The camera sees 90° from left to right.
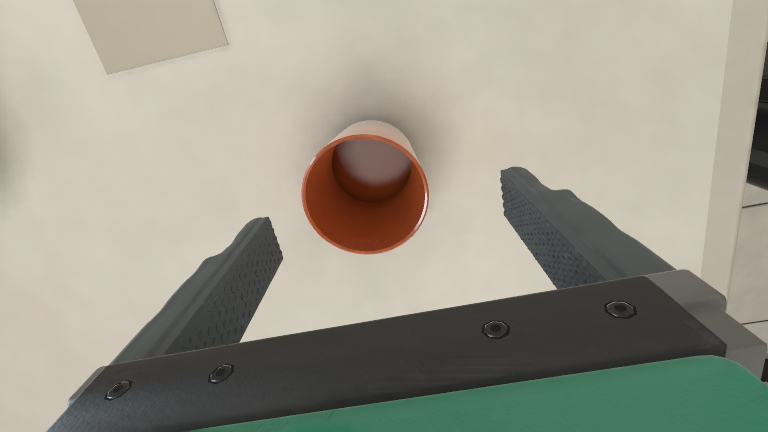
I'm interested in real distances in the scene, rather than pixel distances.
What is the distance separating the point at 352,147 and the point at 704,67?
0.886 ft

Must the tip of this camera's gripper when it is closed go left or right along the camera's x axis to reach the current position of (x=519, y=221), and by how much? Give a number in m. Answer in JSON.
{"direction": "right", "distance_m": 0.055}

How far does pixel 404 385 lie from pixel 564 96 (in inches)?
11.72

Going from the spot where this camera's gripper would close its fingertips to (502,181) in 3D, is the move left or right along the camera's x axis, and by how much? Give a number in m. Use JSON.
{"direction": "right", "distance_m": 0.053}

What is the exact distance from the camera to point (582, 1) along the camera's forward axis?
0.890 feet

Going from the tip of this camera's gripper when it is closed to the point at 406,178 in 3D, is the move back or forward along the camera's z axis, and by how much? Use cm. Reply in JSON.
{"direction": "forward", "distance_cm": 13.0}

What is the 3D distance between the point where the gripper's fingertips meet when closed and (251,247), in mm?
63

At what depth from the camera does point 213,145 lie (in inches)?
12.51

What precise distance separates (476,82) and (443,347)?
267 mm

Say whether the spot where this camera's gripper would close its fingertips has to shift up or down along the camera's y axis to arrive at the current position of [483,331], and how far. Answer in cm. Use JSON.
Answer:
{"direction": "down", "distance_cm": 2.0}

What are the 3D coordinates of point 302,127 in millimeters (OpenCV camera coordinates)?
(-66, -71, 310)

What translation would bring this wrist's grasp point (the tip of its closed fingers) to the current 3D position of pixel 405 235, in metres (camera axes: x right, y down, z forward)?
(0.013, 0.013, 0.067)

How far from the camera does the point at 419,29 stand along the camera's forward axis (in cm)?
28.1

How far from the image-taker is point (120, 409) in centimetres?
6.8

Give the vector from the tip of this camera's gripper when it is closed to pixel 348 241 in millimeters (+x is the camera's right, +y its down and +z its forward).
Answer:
(-25, 17, 77)

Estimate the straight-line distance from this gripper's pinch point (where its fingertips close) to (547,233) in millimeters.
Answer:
80

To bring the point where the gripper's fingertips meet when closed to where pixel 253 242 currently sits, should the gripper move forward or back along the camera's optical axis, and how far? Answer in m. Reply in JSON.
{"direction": "back", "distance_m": 0.022}

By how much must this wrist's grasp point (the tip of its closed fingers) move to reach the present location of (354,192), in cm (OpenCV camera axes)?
(-2.6, -2.0, 13.6)

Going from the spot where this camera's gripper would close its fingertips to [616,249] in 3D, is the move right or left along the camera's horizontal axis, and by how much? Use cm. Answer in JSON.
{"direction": "right", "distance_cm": 5.8}

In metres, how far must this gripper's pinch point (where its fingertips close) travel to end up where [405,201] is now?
0.111
